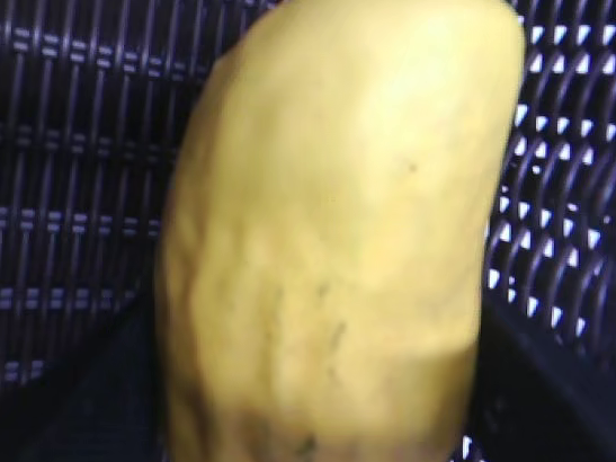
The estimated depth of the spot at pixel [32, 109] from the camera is 0.135 m.
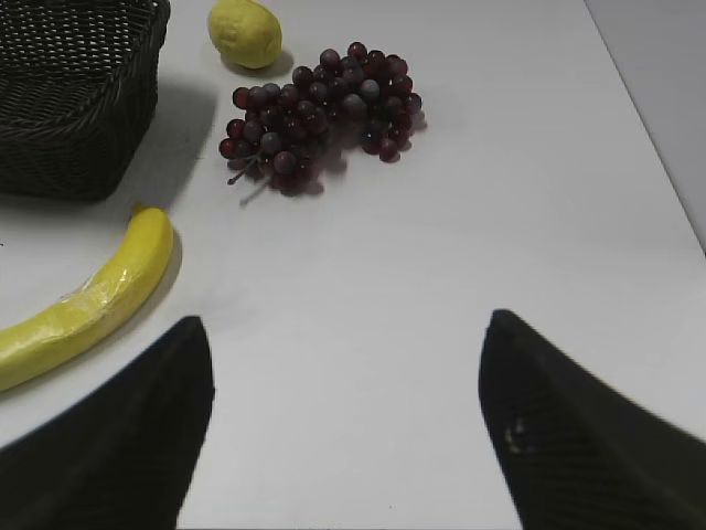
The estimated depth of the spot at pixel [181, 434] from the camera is 0.100 m.
